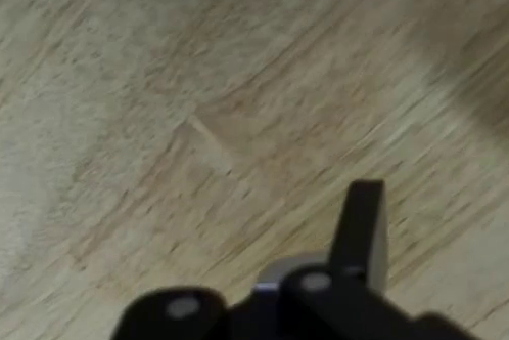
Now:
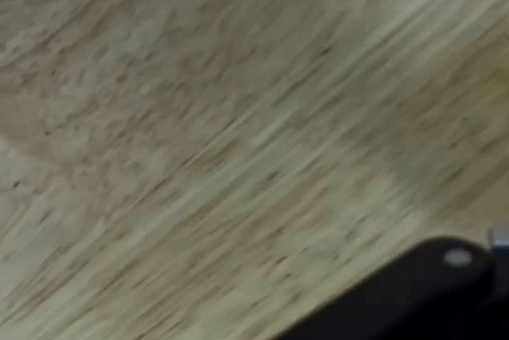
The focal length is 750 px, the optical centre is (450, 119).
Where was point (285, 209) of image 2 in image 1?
[406, 187]
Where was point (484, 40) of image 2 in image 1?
out of view
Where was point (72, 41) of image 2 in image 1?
[268, 79]
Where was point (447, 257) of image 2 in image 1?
on the gripper
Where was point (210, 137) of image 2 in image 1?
[356, 140]
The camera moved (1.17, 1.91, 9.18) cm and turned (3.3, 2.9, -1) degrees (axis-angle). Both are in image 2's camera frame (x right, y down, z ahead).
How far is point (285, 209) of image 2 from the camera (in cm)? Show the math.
Same point in image 1: (406, 187)
Lens distortion: small
With the camera's turn undone = (406, 187) rotated by (-3.3, -2.9, 1) degrees = (366, 230)
Shift in x = 366 - 285 = 81 px
Pixels from centre = 366 - 450 = -84 px
Depth = (focal length * move right - pixels from centre * move ahead) / shift = (750 * 1.17 - (-84) * 9.18) / 81 = (877.5 - (-771.12)) / 81 = 1648.62 / 81 = 20.4 cm
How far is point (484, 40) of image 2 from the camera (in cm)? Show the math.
Same point in image 1: out of view, so can't triangulate
Depth ~ 19.4 cm
